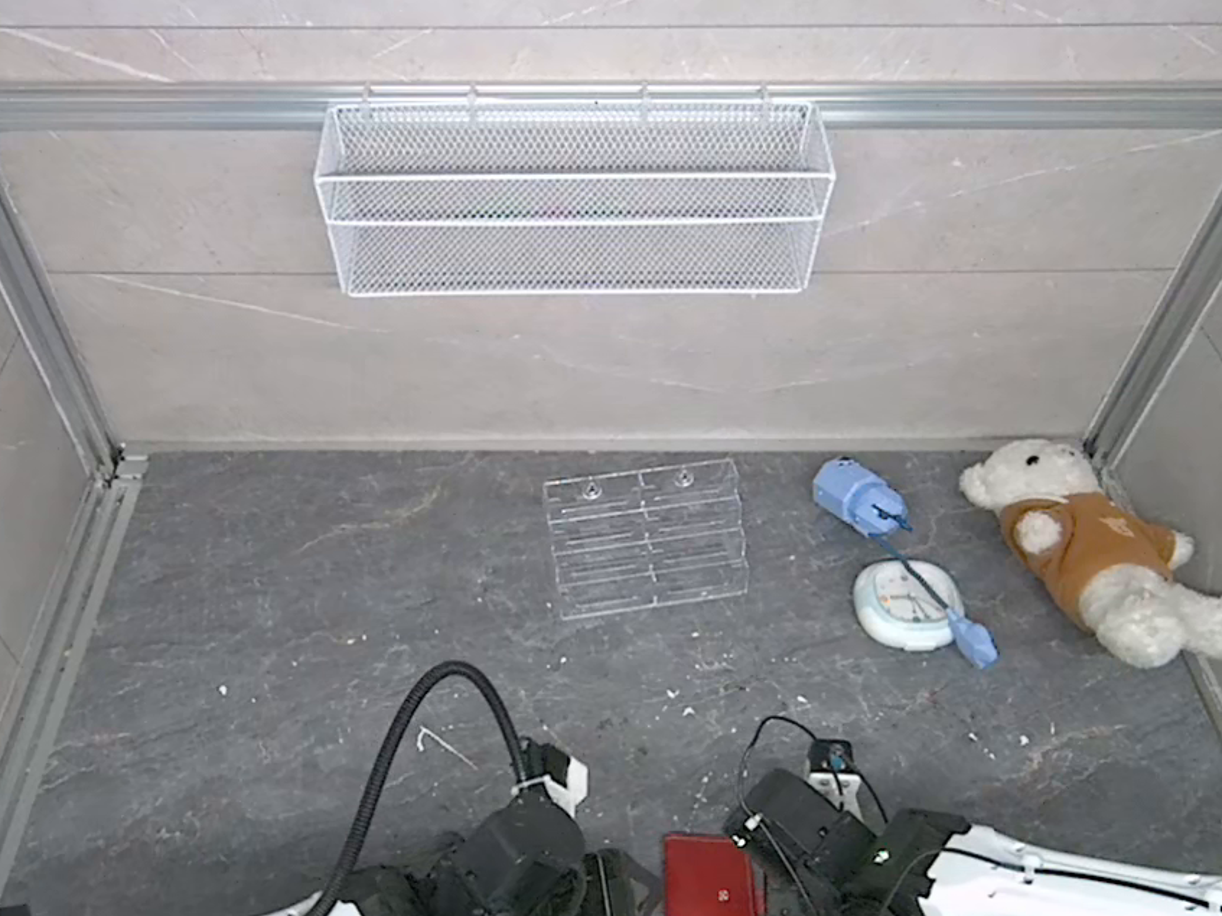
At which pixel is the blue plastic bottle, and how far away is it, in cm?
(847, 486), 111.6 cm
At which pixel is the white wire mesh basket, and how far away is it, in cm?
(397, 217), 95.6 cm
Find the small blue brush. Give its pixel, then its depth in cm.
(981, 646), 100.9 cm
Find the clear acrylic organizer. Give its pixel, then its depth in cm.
(636, 538), 108.9 cm
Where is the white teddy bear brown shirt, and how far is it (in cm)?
(1121, 573), 100.9 cm
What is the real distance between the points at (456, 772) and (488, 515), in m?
0.313
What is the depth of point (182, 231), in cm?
104.9
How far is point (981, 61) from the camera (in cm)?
92.3
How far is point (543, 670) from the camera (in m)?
1.046
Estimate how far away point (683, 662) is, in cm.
104.9
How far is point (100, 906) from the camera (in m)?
0.890
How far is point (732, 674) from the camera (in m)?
1.040
